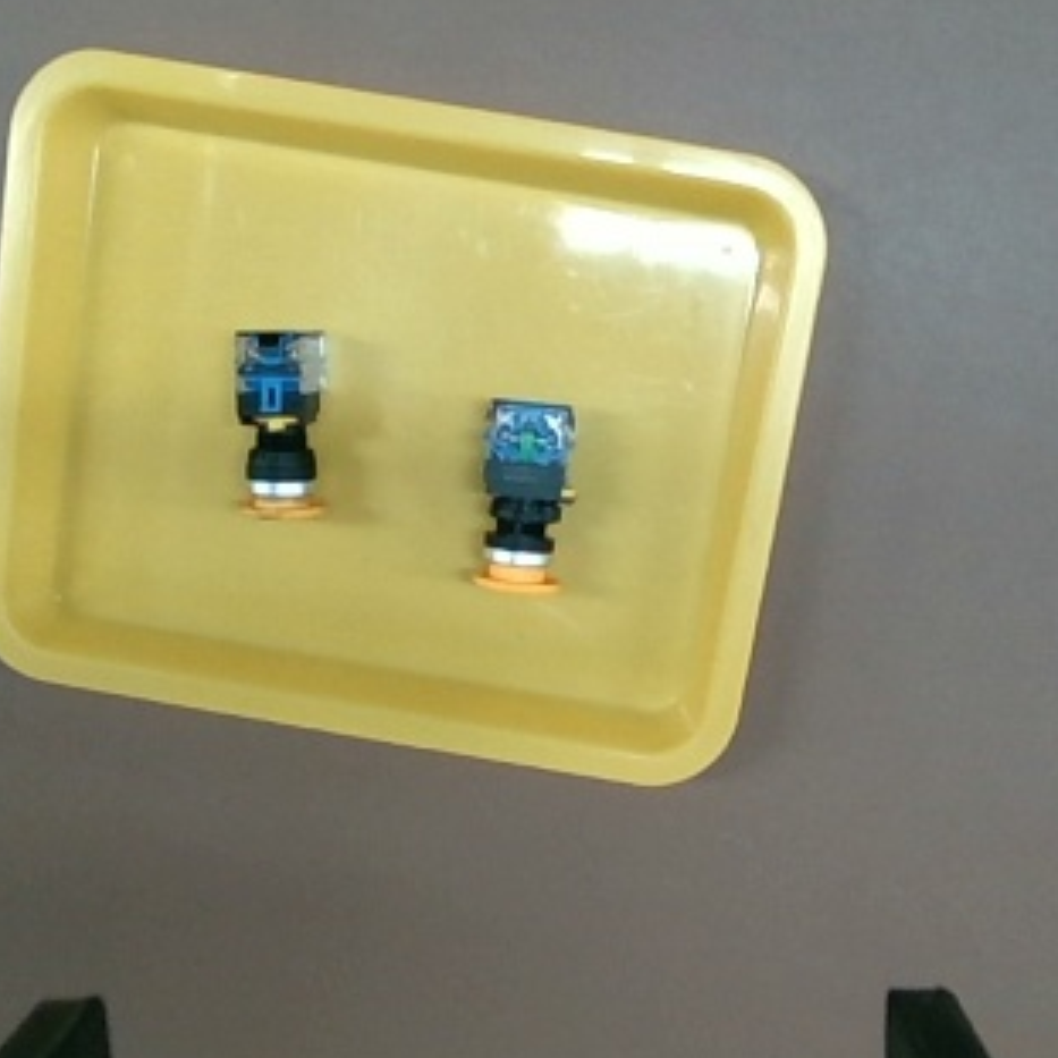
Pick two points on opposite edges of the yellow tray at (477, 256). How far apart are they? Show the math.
Real span ≈ 26.0 cm
Opposite edges: (329, 728), (433, 107)
Apparent span = √((433 - 329)² + (728 - 107)²) = 630 px
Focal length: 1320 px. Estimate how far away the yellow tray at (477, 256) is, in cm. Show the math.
Distance from the camera = focal length × real span / apparent span = 1320 × 26.0 / 630 = 54.5 cm
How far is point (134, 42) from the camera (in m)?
0.545
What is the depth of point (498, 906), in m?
0.599
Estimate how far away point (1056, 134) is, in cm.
53.1
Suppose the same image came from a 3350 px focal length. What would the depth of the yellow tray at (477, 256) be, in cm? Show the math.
Distance from the camera = focal length × real span / apparent span = 3350 × 26.0 / 630 = 138.3 cm
